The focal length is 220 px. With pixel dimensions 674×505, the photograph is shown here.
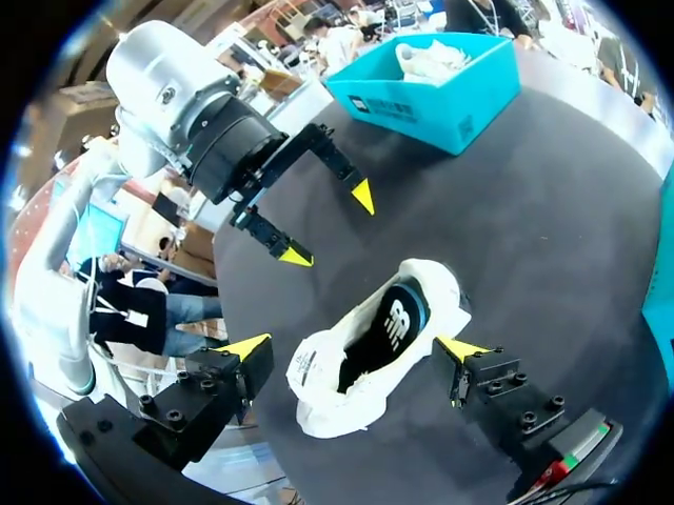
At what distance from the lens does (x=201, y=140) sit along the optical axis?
0.366ft

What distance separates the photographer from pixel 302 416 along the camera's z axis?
9.38 inches

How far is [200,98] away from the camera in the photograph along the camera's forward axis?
0.358 feet

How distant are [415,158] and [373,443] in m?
0.479

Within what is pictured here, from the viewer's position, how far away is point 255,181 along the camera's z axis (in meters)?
0.187

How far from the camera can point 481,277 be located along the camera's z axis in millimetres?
249

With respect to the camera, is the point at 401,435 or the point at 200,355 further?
the point at 401,435

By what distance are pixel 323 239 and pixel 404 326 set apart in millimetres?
256

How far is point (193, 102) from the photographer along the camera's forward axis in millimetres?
107

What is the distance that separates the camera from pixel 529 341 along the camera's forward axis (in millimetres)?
188

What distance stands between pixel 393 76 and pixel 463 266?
60.2 centimetres

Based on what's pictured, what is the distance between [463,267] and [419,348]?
0.138 meters

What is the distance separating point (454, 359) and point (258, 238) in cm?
21.1

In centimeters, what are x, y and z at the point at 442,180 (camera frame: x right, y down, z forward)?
(14.8, -12.8, 32.6)

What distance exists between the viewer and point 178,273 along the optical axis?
1196 mm

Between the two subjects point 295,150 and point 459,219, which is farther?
point 459,219

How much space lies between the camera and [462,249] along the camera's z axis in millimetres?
274

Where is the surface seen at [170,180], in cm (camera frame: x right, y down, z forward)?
(-271.7, -116.8, 231.6)

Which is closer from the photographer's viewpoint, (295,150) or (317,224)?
(295,150)

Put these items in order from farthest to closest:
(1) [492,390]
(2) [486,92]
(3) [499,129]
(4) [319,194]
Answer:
1. (4) [319,194]
2. (3) [499,129]
3. (2) [486,92]
4. (1) [492,390]

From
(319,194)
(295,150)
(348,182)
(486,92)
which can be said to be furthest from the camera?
(319,194)

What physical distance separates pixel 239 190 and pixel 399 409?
0.319m

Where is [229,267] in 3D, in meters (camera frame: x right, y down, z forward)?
(-0.372, 0.027, 0.596)
